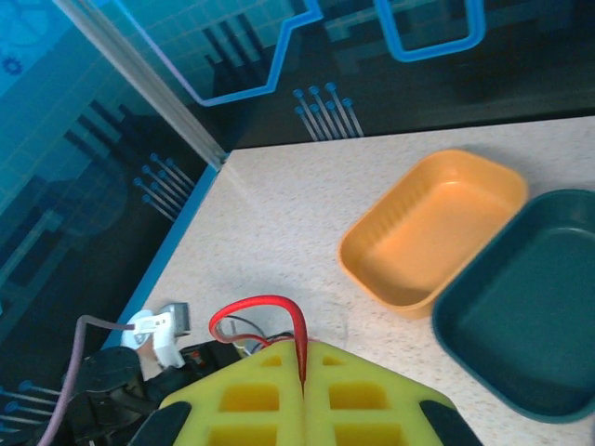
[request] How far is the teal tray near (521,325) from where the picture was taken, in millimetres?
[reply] Somewhere near 416 mm.
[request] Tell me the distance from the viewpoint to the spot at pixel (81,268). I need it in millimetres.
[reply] I'd estimate 731 mm.
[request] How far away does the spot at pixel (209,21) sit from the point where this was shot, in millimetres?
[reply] I'd estimate 645 mm.
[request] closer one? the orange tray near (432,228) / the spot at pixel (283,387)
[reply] Should be the spot at pixel (283,387).
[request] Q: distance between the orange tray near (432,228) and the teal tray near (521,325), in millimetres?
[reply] I get 178 mm.
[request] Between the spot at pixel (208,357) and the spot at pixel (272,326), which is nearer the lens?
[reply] The spot at pixel (208,357) is closer.
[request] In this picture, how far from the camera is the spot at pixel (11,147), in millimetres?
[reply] It's roughly 629 mm from the lens.
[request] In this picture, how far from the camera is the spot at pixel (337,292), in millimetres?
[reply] Maybe 562 mm.
